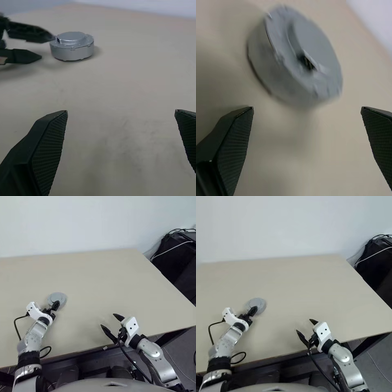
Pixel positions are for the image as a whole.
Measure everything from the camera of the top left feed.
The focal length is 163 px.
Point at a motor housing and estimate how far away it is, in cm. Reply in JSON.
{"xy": [72, 53], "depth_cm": 31.3}
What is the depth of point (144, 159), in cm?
16.1
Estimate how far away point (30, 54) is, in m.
0.314
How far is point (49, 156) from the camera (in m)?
0.073
